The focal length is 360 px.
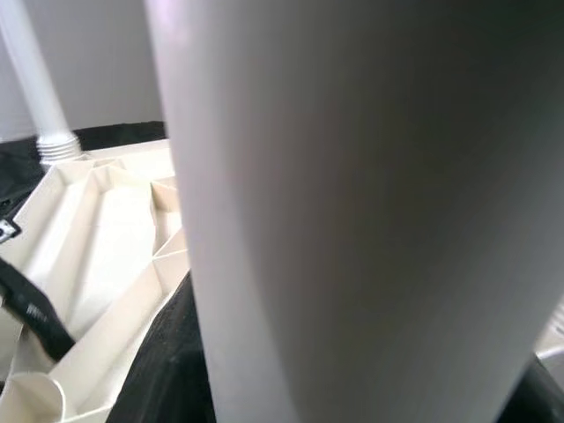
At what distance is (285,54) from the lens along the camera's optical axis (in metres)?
0.043

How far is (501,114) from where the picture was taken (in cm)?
4.5

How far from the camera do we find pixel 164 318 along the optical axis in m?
0.069

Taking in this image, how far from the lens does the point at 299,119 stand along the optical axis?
4.6 cm

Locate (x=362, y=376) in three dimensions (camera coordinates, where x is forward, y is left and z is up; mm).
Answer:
(60, -14, -29)

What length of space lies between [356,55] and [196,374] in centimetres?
5.8

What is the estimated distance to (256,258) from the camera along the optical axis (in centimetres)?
5.4

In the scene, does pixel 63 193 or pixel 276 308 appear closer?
pixel 276 308

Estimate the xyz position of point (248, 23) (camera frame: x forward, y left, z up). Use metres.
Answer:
(0.042, 0.004, 0.022)

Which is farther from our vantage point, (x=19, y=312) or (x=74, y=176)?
(x=74, y=176)

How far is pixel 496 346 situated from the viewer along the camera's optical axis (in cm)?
6.1

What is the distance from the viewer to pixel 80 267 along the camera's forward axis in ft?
1.016

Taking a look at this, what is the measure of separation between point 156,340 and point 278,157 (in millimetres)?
42

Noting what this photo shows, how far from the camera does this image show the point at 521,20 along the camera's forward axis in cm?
4.1

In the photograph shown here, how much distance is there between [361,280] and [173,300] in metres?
0.041

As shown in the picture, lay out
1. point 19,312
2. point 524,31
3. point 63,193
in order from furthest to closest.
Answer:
point 63,193, point 19,312, point 524,31

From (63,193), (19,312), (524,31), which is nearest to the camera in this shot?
(524,31)

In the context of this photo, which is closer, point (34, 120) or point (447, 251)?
point (447, 251)

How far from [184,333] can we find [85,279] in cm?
27.3

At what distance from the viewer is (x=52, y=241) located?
334 mm

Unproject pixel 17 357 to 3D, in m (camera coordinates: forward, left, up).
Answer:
(0.187, 0.139, -0.079)

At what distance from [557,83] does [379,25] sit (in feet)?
0.078
